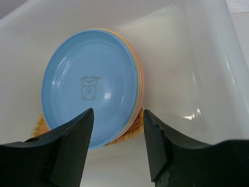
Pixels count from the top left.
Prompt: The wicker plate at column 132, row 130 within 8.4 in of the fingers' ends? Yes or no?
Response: Yes.

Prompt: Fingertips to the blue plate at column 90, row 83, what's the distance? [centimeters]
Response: Around 14.5 cm.

